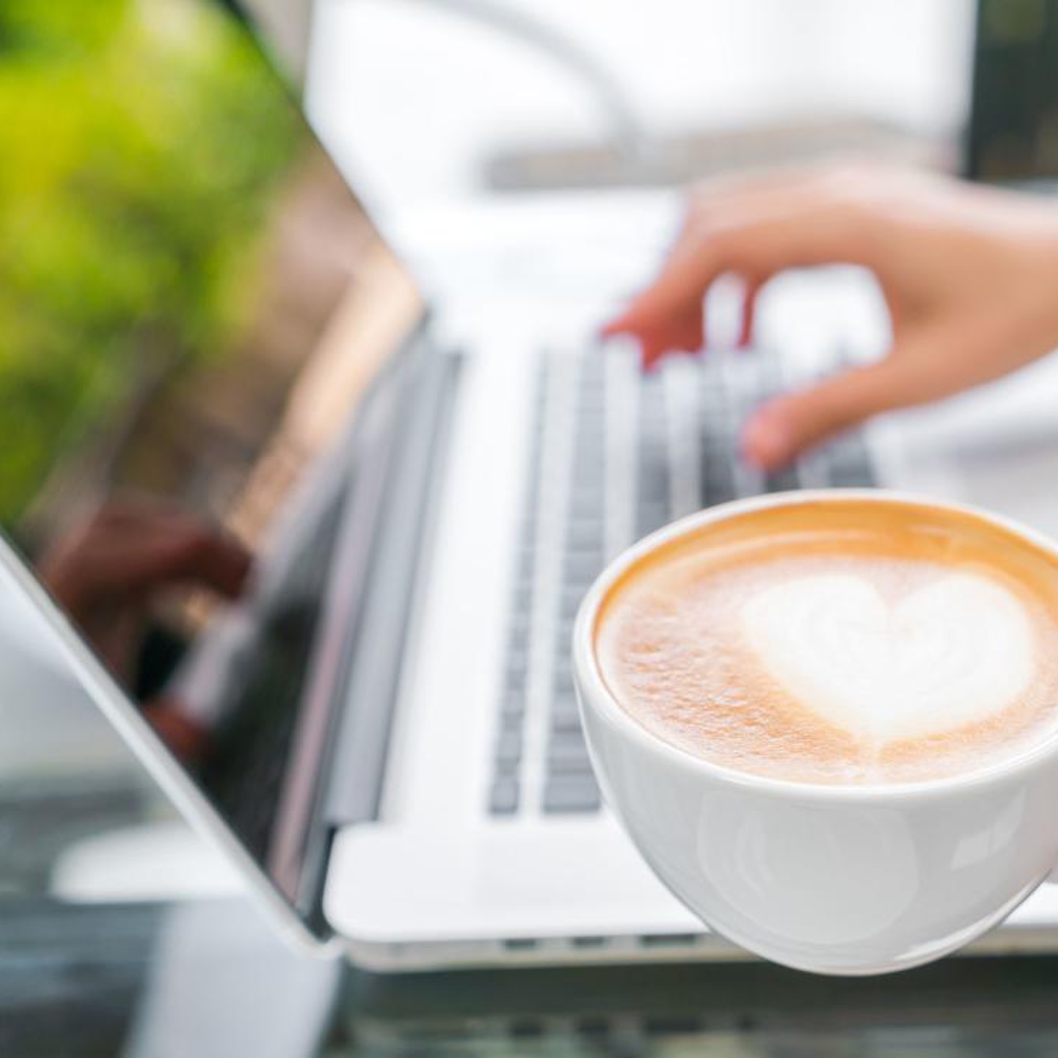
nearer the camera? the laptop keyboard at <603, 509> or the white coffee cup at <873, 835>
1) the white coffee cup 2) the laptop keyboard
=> 1)
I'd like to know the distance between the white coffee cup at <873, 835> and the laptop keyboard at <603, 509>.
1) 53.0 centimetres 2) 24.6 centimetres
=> 2)
